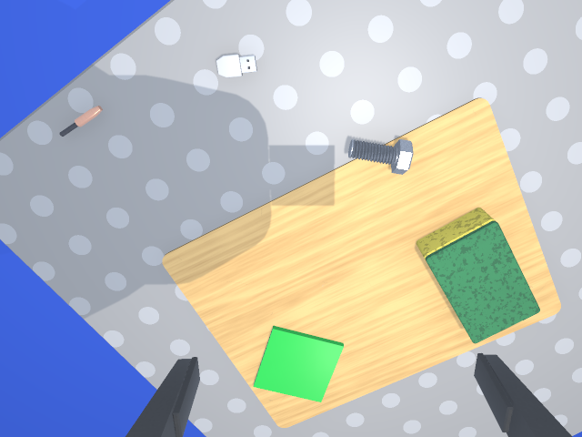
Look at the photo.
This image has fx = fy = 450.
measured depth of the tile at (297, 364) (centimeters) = 45.2
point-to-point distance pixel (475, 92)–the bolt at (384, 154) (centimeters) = 9.2
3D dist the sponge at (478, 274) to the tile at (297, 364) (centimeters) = 19.8
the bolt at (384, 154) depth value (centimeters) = 36.1
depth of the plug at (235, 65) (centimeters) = 35.2
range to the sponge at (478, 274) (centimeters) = 37.4
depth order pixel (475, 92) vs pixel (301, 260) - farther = pixel (301, 260)
